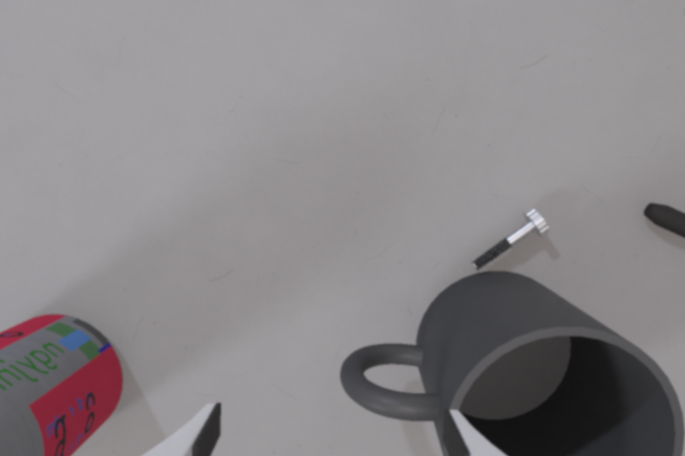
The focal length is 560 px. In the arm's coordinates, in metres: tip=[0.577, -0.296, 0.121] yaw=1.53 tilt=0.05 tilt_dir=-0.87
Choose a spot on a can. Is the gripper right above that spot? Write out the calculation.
Can: pixel (4, 412)
Going straight down, the gripper lands at: (345, 305)
Gap right in the picture ≈ -0.119 m
Gap up in the picture ≈ -0.023 m
Picture right, in the arm's axes = (cos(yaw), sin(yaw)) = (cos(1.53), sin(1.53)) = (0.041, 0.999)
Picture up, in the arm's axes = (-sin(yaw), cos(yaw)) = (-0.999, 0.041)
Move = gap right × picture right + gap up × picture up = -0.119 × (0.041, 0.999) + (-0.023) × (-0.999, 0.041) = (0.018, -0.120) m
New position = tip + move = (0.577, -0.296) + (0.018, -0.120) = (0.595, -0.416) m
Distance to move = √(0.018² + (-0.120)²) = 0.121 m
Lined up (within 0.02 m)? 0.121 ≥ 0.02, so no
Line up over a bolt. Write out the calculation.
Bolt: pixel (514, 237)
Going straight down, the gripper lands at: (345, 305)
Gap right in the picture ≈ 0.078 m
Gap up in the picture ≈ 0.039 m
Picture right, in the arm's axes = (cos(yaw), sin(yaw)) = (cos(1.53), sin(1.53)) = (0.041, 0.999)
Picture up, in the arm's axes = (-sin(yaw), cos(yaw)) = (-0.999, 0.041)
Move = gap right × picture right + gap up × picture up = 0.078 × (0.041, 0.999) + 0.039 × (-0.999, 0.041) = (-0.036, 0.080) m
New position = tip + move = (0.577, -0.296) + (-0.036, 0.080) = (0.541, -0.216) m
Distance to move = √((-0.036)² + 0.080²) = 0.088 m
Lined up to begin with (within 0.02 m)? 0.088 ≥ 0.02, so no
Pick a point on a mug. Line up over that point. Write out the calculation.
Mug: pixel (536, 389)
Going straight down, the gripper lands at: (345, 305)
Gap right in the picture ≈ 0.098 m
Gap up in the picture ≈ -0.038 m
Picture right, in the arm's axes = (cos(yaw), sin(yaw)) = (cos(1.53), sin(1.53)) = (0.041, 0.999)
Picture up, in the arm's axes = (-sin(yaw), cos(yaw)) = (-0.999, 0.041)
Move = gap right × picture right + gap up × picture up = 0.098 × (0.041, 0.999) + (-0.038) × (-0.999, 0.041) = (0.042, 0.096) m
New position = tip + move = (0.577, -0.296) + (0.042, 0.096) = (0.619, -0.200) m
Distance to move = √(0.042² + 0.096²) = 0.105 m
Lined up to begin with (within 0.02 m)? 0.105 ≥ 0.02, so no
